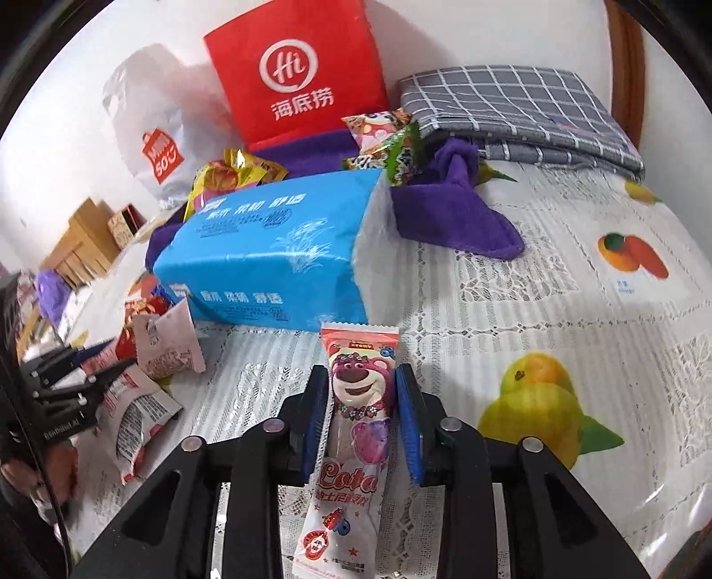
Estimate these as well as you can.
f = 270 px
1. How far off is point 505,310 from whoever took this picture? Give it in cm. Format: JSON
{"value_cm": 13.7}
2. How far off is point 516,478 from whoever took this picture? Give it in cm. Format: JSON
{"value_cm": 5.6}
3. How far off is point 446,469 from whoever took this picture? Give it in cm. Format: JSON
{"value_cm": 6.2}
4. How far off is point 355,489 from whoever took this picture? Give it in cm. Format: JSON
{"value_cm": 7.9}
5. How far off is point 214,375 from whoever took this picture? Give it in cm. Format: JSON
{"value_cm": 14.9}
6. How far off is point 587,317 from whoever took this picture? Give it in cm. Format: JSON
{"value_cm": 11.8}
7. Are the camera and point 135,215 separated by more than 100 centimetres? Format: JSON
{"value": false}
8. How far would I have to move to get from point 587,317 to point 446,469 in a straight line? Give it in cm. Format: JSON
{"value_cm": 12.5}
